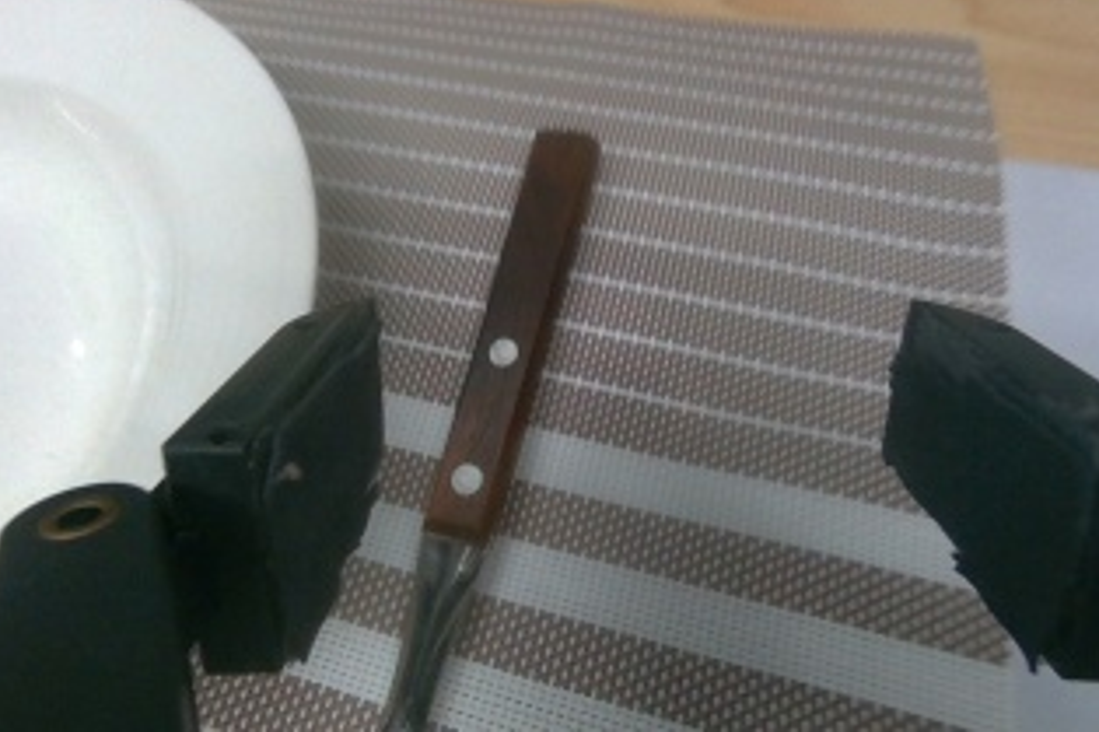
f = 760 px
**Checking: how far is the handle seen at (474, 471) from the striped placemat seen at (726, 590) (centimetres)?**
Approximately 5.1 cm.

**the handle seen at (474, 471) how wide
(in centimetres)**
Approximately 1.3 cm.

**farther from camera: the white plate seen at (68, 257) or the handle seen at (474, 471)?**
The white plate.

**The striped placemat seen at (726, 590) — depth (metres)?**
Approximately 0.138 m.

